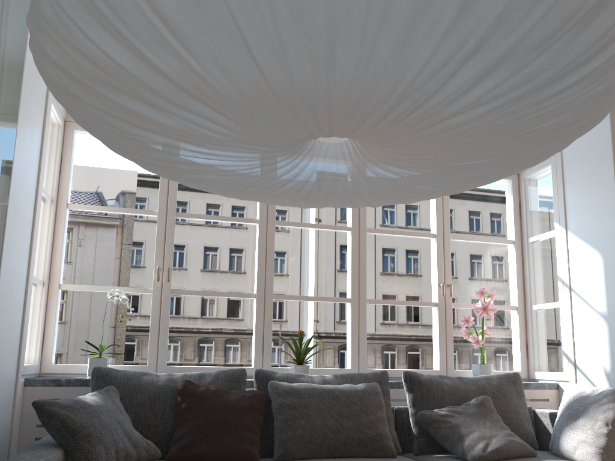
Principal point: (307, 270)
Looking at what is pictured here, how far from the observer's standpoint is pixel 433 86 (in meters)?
1.02

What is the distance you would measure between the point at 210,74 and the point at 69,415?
184cm

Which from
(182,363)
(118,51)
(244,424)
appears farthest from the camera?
(182,363)

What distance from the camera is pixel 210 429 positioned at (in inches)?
103

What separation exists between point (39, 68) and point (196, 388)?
6.25ft

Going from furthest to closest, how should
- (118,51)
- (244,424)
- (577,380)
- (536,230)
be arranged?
1. (536,230)
2. (577,380)
3. (244,424)
4. (118,51)

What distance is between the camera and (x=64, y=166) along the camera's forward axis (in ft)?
11.4

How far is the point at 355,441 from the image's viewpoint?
2762mm

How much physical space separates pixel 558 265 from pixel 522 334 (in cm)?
62

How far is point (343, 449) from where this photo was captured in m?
2.74

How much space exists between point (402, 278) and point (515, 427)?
50.9 meters

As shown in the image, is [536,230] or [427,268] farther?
[427,268]

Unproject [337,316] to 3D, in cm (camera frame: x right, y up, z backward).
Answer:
(304, -473, -5430)

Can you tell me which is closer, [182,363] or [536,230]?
[536,230]

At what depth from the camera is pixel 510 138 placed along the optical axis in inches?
49.7

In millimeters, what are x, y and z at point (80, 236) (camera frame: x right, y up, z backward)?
(-24705, 3665, -57872)

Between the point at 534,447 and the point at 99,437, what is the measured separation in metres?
2.46

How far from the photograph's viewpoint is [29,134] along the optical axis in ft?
9.04

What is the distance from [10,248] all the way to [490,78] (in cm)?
236

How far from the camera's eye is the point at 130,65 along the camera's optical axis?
1029 mm

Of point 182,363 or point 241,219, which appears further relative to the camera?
point 182,363

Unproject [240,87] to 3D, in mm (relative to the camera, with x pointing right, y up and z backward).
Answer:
(-130, 357, -1034)

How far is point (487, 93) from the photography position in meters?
1.05
